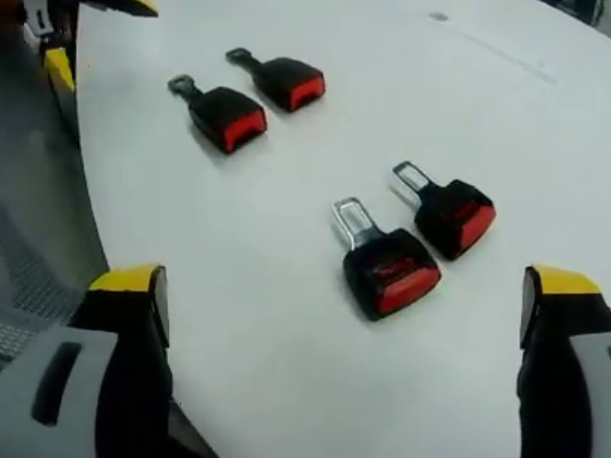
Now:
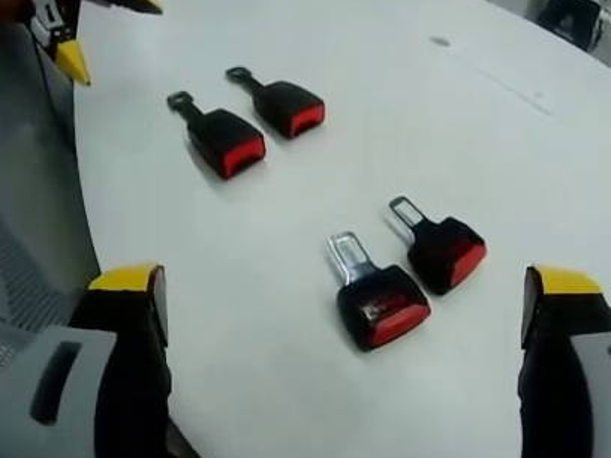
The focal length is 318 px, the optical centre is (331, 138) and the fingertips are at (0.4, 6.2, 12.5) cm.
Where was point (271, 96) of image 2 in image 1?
[271, 72]
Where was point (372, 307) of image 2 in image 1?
[380, 273]
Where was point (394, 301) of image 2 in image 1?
[402, 265]
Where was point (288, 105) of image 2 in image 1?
[288, 79]
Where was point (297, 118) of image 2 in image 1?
[297, 92]
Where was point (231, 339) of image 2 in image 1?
[237, 313]
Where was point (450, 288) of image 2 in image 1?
[459, 252]
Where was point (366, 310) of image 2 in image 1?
[373, 276]
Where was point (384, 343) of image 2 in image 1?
[393, 311]
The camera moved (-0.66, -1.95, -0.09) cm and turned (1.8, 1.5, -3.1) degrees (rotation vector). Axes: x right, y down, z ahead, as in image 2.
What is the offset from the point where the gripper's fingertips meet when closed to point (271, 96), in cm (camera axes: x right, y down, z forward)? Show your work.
Same point in image 1: (271, 72)
Lens distortion: too large to triangulate
Depth ≈ 35.2 cm
Right of the camera ≈ -6.8 cm
Down from the camera ≈ -4.7 cm
From the fingertips = (right, down, depth) − fingertips = (-6.8, -4.7, 35.2) − (0.4, 6.2, 12.5) = (-7.2, -10.9, 22.7) cm
Is that point where the fingertips would close? no
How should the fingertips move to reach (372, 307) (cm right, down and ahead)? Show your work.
Same point in image 1: (380, 273)
Lens distortion: too large to triangulate
Depth ≈ 18.6 cm
Right of the camera ≈ 2.7 cm
Down from the camera ≈ 11.1 cm
From the fingertips = (right, down, depth) − fingertips = (2.7, 11.1, 18.6) − (0.4, 6.2, 12.5) = (2.3, 4.9, 6.1) cm
Is that point where the fingertips would close? no
